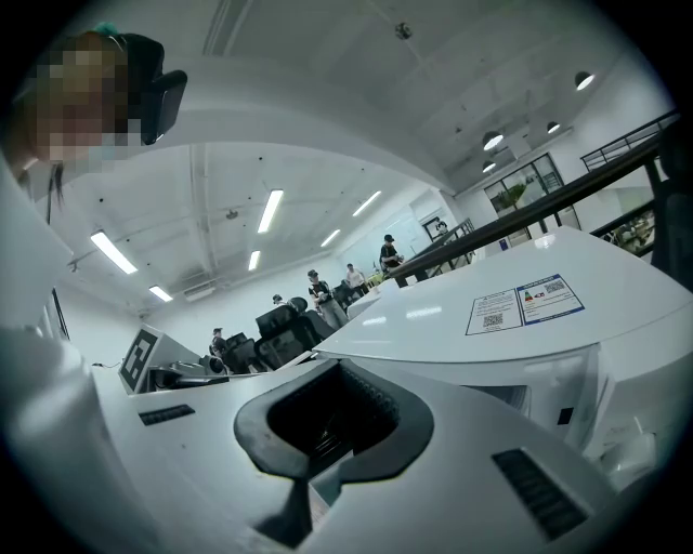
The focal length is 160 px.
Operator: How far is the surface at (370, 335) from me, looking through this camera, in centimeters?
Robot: About 22 cm.
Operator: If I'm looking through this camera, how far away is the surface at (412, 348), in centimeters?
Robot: It's roughly 14 cm from the lens.
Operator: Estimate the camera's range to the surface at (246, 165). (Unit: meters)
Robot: 2.21 m.
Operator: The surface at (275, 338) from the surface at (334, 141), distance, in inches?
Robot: roughly 65 in
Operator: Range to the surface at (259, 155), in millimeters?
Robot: Maybe 2182 mm.
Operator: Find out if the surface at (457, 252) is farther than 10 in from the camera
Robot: yes
